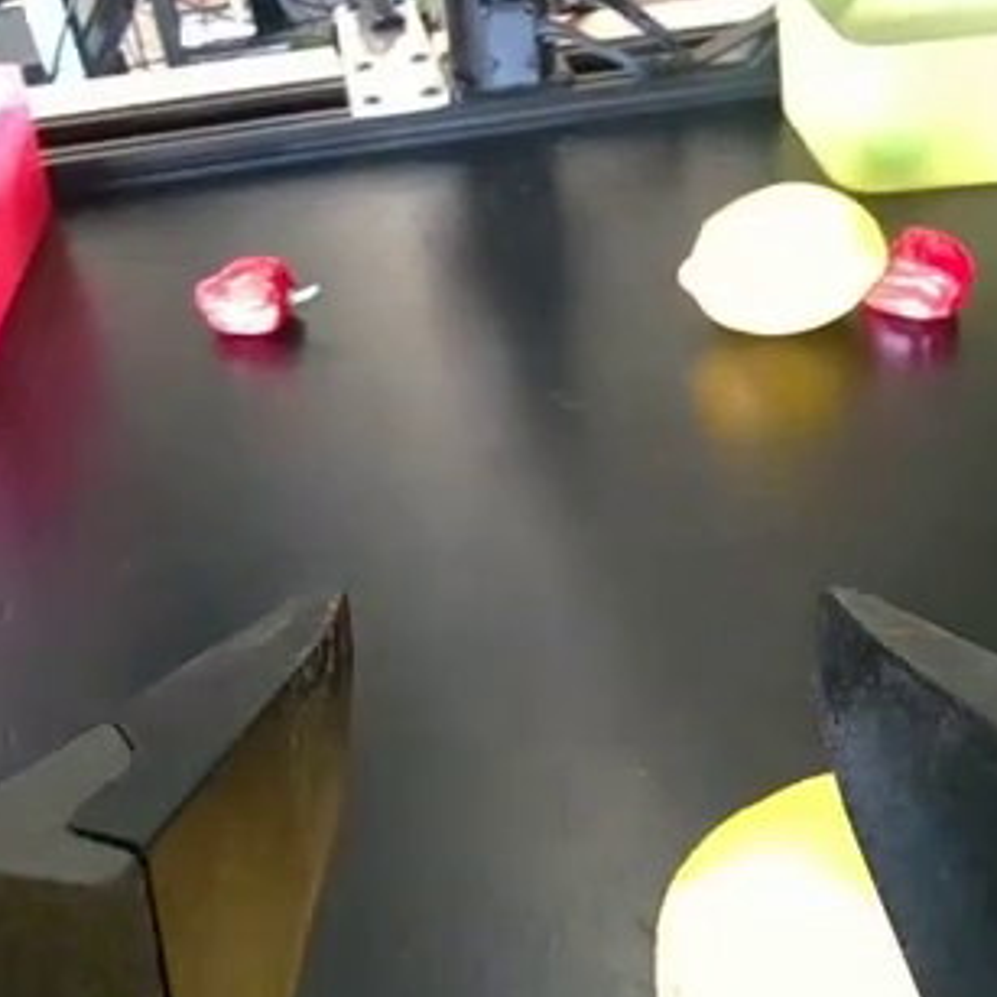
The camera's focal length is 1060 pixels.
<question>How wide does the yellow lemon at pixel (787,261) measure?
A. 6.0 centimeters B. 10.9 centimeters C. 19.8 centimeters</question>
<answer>A</answer>
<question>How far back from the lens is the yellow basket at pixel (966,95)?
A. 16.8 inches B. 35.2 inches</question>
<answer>A</answer>
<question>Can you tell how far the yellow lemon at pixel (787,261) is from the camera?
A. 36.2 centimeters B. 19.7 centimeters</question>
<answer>A</answer>
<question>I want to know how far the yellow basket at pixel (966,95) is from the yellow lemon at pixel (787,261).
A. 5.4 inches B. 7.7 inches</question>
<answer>A</answer>
